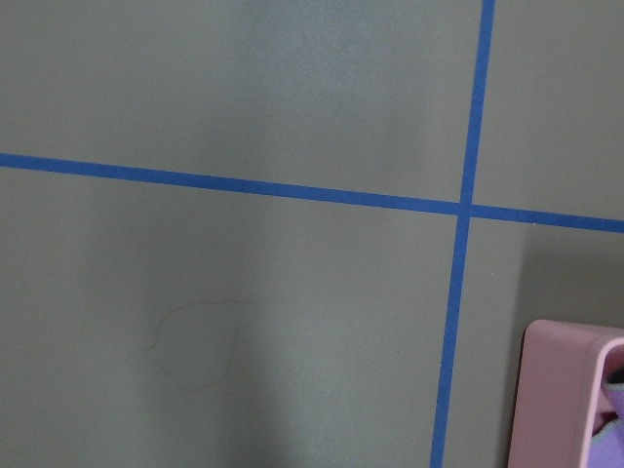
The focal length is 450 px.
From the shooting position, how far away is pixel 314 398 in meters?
0.353

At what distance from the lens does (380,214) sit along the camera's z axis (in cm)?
35.3

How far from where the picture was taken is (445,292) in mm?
355

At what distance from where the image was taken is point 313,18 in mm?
350

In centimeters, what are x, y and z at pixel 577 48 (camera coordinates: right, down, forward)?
(21.0, -14.6, 35.6)

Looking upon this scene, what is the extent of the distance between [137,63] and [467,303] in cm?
31.7

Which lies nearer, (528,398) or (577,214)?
(528,398)

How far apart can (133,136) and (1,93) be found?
10.6 centimetres

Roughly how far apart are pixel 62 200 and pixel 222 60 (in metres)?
0.163

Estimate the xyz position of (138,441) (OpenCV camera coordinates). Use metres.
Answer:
(-0.135, 0.162, 0.349)

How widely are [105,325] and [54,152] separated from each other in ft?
0.454

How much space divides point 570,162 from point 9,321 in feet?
1.493

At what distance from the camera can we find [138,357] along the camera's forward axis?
0.348 m

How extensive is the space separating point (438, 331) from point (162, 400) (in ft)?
0.727

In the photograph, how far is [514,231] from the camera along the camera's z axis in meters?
0.356

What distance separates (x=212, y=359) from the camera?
350 mm

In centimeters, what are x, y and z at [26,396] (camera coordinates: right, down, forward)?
(-22.1, 12.6, 34.6)

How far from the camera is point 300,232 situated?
1.153ft

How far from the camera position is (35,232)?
0.345 meters
